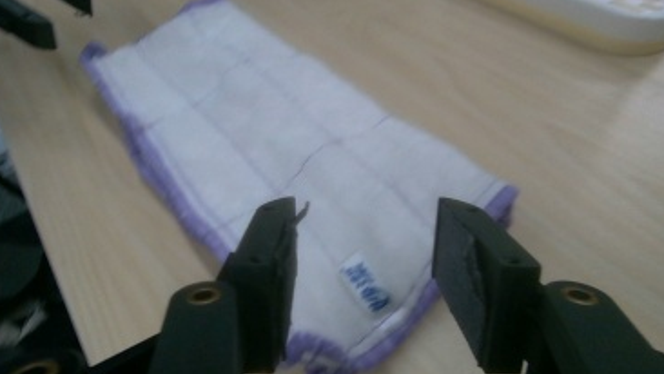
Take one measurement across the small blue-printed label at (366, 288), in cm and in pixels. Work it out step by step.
True size ≈ 2.6 cm
Opposite edges: (347, 260), (381, 309)
Size in pixels = sqrt((381 - 347)^2 + (309 - 260)^2) = 60 px
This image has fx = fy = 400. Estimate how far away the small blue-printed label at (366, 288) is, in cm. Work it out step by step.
Depth = focal length * true size / size in pixels = 400 * 2.6 / 60 = 17.3 cm
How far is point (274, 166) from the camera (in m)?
0.212
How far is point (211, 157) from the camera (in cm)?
21.7
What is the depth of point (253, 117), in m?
0.233
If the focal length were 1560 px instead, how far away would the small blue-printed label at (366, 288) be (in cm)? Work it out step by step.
Depth = focal length * true size / size in pixels = 1560 * 2.6 / 60 = 67.6 cm
